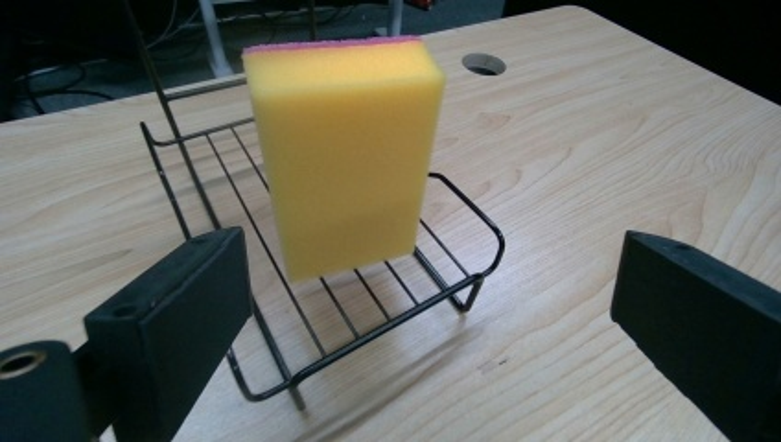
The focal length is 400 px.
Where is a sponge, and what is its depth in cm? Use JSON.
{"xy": [345, 94], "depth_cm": 14.2}
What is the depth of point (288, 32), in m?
1.80
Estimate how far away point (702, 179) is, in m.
0.34
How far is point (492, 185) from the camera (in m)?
0.32
